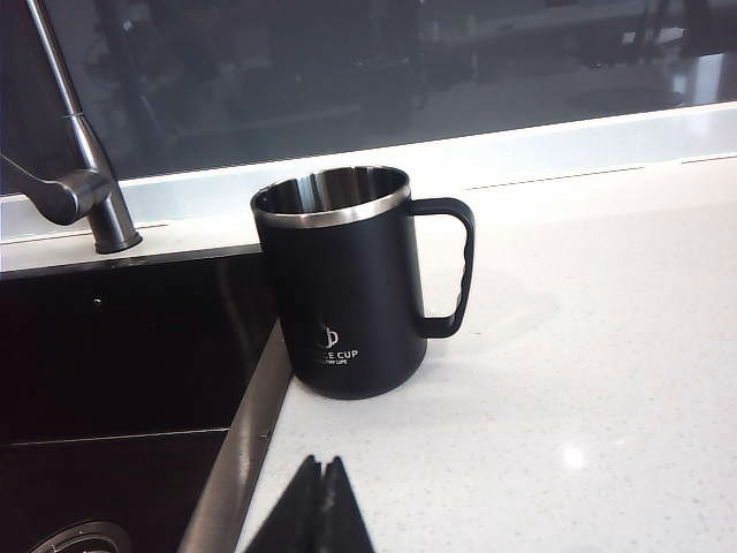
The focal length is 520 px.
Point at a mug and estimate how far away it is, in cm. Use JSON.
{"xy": [344, 282], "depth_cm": 25.1}
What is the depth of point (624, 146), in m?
0.580
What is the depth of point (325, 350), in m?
0.270
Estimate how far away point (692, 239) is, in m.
0.410
